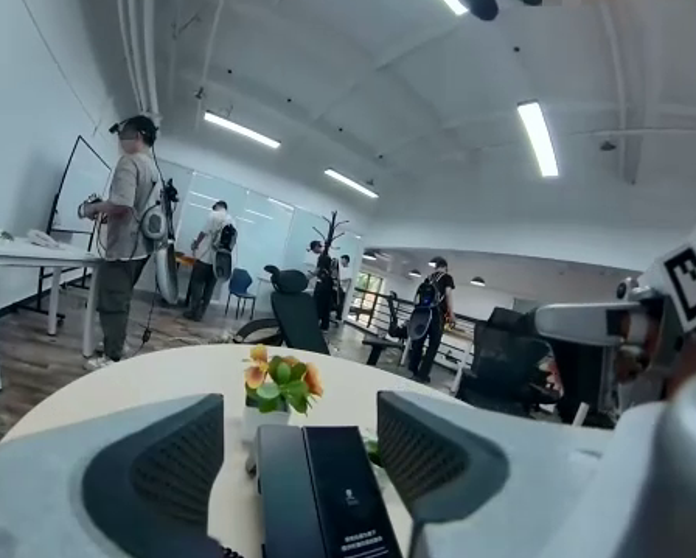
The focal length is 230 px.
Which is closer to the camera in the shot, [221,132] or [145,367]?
[145,367]

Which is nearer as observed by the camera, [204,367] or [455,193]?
[204,367]

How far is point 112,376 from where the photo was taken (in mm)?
253

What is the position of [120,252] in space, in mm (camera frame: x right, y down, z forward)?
(-1357, -172, 1014)

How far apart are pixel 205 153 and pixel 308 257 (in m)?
3.000

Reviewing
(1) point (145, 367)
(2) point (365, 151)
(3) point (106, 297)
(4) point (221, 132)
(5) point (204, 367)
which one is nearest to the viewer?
(1) point (145, 367)

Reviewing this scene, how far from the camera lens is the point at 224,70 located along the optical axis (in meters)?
2.523

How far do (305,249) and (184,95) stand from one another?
150.10 inches

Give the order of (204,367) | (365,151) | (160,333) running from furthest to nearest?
(365,151) → (160,333) → (204,367)

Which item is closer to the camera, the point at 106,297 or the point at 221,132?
the point at 106,297

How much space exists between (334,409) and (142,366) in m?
0.398

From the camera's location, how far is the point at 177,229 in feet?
11.193

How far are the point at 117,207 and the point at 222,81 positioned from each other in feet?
10.371

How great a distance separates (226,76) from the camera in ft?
8.568

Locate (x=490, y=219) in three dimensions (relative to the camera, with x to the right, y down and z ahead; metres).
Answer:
(2.627, -1.070, 4.060)

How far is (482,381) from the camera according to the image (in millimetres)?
1706

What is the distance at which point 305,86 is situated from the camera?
2.898 metres

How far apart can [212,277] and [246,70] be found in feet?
10.275

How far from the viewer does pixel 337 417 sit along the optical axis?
1.412 feet

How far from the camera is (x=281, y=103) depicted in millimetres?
3247

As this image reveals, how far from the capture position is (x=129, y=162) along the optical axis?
0.927 metres

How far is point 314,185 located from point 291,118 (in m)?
1.708

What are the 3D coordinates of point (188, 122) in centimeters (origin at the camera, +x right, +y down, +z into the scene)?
(-274.2, -289.7, 315.7)
